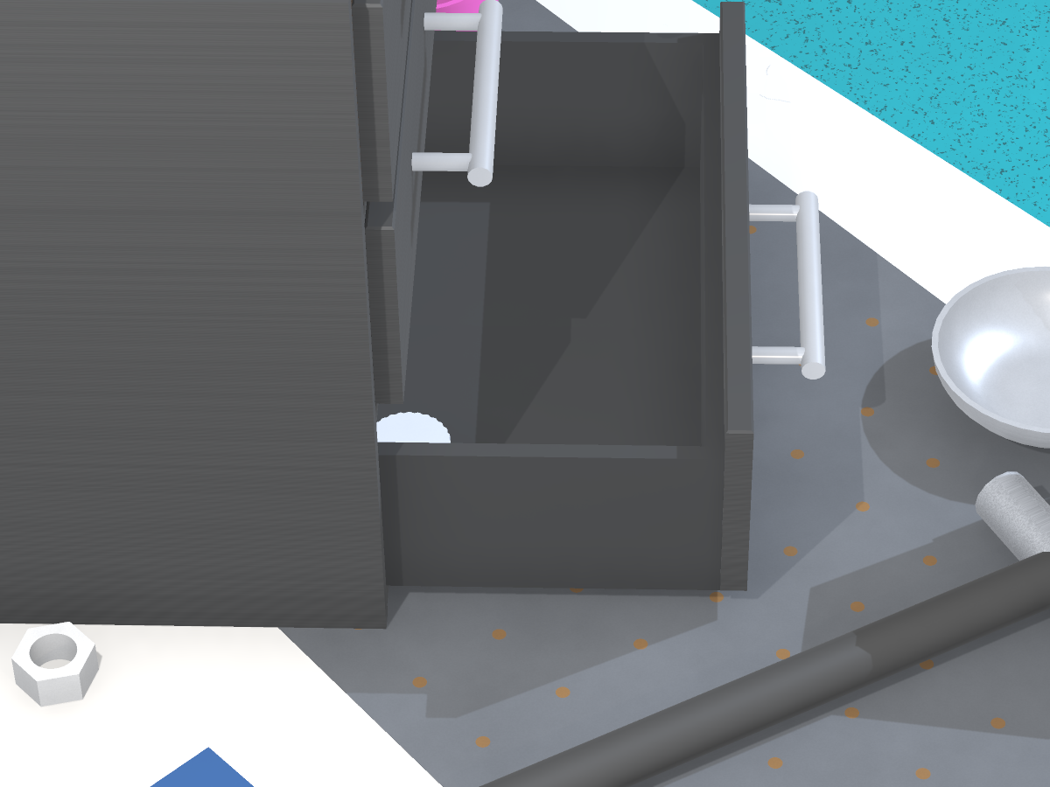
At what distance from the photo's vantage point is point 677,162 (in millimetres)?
1781

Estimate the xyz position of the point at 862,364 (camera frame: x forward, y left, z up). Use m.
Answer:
(1.695, -0.163, 0.014)

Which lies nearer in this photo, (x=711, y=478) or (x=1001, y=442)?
(x=711, y=478)

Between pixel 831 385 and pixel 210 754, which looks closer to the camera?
pixel 210 754

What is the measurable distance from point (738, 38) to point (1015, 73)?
1300mm

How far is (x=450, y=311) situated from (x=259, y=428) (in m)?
0.24

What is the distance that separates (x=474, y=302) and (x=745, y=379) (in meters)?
0.22

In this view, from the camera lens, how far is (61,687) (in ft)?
5.04

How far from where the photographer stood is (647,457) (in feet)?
4.98

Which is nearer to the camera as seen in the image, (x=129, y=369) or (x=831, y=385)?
(x=129, y=369)

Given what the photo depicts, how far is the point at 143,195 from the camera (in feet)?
4.60

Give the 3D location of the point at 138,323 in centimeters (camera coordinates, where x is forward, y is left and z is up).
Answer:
(145.0, 16.0, 2.9)

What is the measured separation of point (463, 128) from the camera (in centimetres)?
177.0

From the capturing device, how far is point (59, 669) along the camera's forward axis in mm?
1536

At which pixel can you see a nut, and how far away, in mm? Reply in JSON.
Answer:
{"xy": [50, 649], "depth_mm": 1558}

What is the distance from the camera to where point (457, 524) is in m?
1.55

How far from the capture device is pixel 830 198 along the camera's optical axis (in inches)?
70.24

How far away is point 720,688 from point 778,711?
0.03 meters
